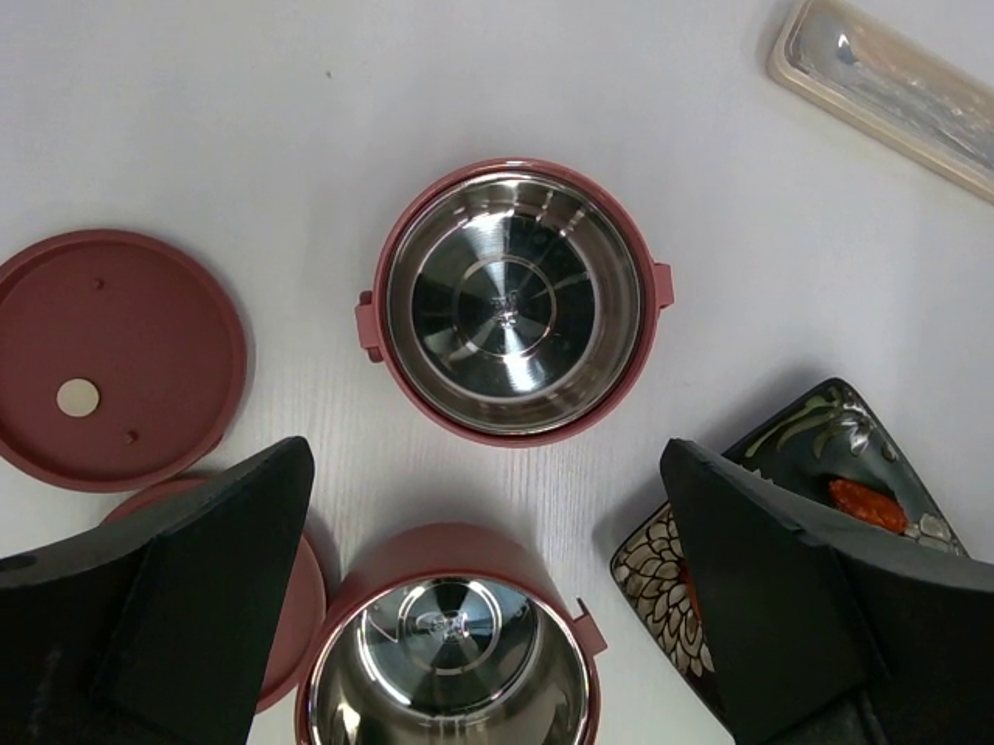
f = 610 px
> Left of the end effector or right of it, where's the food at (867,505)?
right
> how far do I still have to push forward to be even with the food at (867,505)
0.102 m
